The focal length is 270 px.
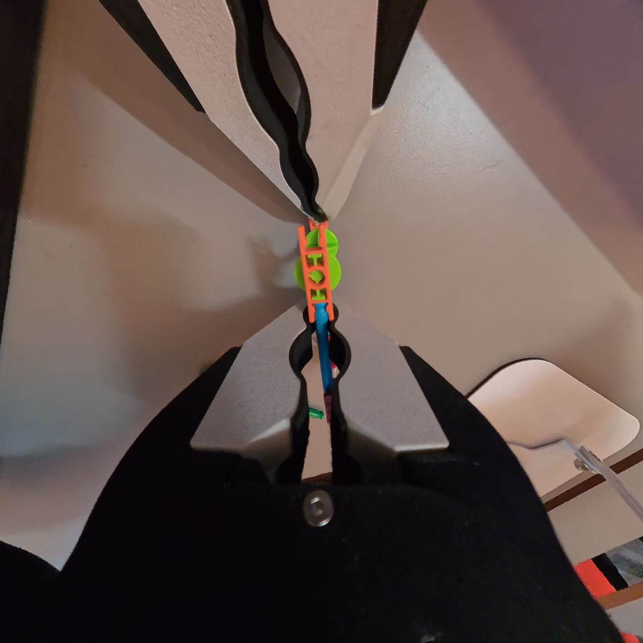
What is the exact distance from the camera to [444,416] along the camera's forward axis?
0.071 meters

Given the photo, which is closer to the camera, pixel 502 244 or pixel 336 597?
pixel 336 597

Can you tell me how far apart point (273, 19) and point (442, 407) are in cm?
10.3

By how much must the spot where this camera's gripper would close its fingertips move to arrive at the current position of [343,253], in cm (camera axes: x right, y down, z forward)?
(1.3, -2.5, 0.6)

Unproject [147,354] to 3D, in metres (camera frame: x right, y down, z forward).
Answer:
(-0.121, 0.023, 0.188)

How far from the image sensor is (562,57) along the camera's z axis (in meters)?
0.119

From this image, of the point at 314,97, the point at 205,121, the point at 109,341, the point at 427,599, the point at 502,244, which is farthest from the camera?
the point at 109,341

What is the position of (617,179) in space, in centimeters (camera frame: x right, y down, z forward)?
(15.7, -7.5, 14.3)

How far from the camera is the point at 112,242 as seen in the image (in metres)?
0.152

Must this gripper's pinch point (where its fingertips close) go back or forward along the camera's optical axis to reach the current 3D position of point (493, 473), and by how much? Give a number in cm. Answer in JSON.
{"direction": "back", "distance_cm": 9.3}

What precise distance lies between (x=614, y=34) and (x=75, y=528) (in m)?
0.551

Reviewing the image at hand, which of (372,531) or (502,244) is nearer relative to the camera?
(372,531)

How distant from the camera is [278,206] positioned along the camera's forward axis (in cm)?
14.6

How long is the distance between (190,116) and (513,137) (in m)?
0.156

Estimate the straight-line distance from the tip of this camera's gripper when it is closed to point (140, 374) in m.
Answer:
0.149

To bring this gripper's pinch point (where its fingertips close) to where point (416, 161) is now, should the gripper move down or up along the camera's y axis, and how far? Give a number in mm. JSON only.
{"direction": "up", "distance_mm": 66}

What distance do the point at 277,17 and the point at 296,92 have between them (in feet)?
0.231

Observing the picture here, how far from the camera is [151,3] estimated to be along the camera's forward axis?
0.217 feet

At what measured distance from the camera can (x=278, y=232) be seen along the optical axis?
0.498ft

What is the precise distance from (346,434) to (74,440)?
272 millimetres

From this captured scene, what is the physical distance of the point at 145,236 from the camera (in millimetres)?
150

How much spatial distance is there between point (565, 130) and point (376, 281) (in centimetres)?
11.5

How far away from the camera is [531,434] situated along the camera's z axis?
9.20 inches

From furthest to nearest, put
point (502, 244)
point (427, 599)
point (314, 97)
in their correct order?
point (502, 244)
point (314, 97)
point (427, 599)

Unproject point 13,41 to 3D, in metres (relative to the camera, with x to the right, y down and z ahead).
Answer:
(-0.121, -0.110, 0.106)

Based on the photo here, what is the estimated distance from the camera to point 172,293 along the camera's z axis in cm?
16.7

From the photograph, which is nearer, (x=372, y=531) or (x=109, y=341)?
(x=372, y=531)
